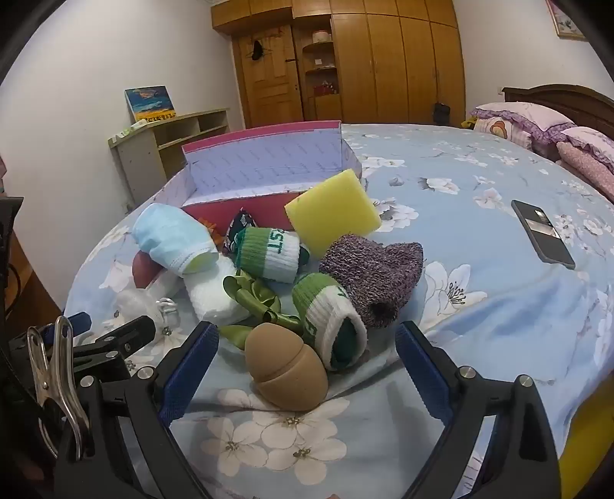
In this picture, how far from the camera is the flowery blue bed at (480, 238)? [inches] The depth is 8 inches.
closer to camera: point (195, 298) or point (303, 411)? Pretty sure it's point (303, 411).
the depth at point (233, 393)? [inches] Approximately 5 inches.
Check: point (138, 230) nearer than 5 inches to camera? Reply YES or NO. NO
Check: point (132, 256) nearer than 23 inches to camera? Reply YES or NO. YES
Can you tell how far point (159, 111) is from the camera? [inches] The camera is 52 inches from point (159, 111).
